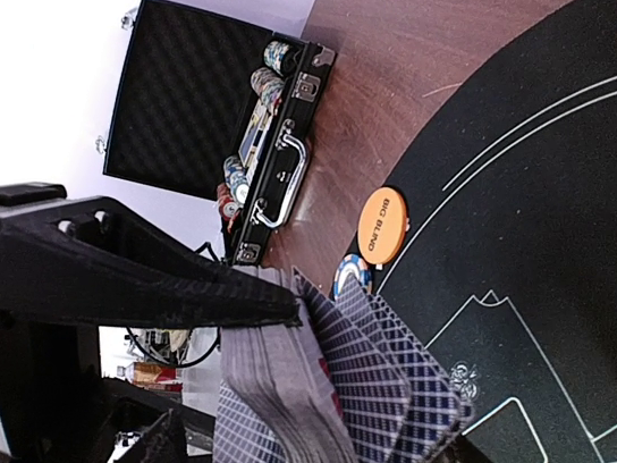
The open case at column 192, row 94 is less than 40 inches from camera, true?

yes

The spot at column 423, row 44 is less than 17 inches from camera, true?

yes

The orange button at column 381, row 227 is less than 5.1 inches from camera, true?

no

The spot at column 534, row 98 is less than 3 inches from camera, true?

no

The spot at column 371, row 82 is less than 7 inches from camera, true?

no

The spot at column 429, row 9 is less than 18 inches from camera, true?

yes

